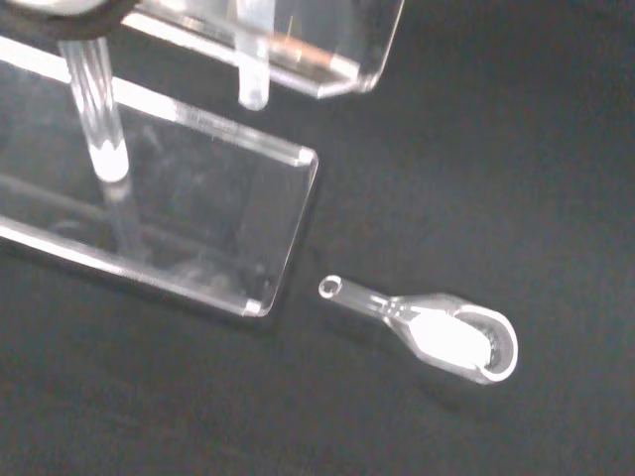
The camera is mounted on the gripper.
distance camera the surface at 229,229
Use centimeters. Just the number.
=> 31.9
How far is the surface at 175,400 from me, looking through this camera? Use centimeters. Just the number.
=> 28.5
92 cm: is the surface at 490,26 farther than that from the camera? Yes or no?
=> No
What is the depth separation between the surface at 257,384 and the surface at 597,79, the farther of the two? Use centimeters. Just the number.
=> 11.4
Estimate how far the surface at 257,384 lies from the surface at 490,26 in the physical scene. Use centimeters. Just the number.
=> 28.1
